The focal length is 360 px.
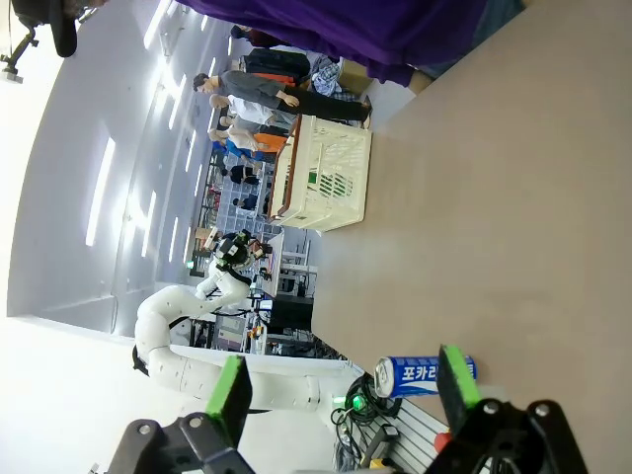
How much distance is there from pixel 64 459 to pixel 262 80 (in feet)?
11.161

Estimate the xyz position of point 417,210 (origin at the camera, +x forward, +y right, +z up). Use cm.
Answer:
(65.1, 20.8, 6.9)

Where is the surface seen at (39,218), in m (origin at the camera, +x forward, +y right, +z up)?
(2.037, -1.878, 0.205)

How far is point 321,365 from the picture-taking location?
2177 millimetres

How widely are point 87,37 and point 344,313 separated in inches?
111.99

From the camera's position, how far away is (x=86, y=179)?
2.663 m

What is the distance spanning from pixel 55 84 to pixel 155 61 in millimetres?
2184

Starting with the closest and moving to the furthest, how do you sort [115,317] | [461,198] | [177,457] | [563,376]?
[177,457] < [563,376] < [461,198] < [115,317]

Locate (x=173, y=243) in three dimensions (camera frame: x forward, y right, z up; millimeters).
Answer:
(5477, -2130, 69)

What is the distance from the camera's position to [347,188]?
2.941ft

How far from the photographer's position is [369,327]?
0.793 m

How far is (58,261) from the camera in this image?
2.347 m

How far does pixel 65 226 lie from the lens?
7.931 feet

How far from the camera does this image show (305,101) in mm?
3001

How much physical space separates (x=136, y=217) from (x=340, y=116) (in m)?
2.652

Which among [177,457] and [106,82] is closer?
[177,457]

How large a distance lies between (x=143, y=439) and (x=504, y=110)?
52.4 centimetres

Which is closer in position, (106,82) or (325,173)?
(325,173)

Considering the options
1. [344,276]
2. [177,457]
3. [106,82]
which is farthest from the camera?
[106,82]

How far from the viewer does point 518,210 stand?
385 millimetres

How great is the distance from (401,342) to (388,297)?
11.3cm

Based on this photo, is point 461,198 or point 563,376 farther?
point 461,198

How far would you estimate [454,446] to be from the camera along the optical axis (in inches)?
3.13
